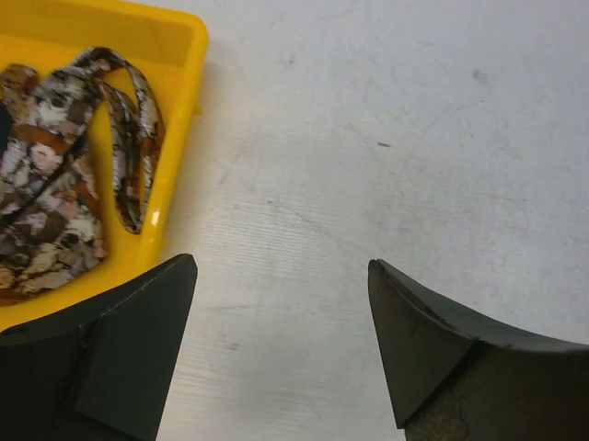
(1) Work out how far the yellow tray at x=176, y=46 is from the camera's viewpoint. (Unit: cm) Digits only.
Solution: 31.8
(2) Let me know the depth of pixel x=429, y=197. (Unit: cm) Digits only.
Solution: 34.2
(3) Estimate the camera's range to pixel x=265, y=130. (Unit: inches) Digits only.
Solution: 13.6
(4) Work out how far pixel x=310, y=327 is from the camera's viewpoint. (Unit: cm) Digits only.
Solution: 31.5
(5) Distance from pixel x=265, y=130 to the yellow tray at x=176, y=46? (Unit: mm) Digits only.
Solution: 107
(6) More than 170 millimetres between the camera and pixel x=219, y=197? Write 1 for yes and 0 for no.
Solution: 1
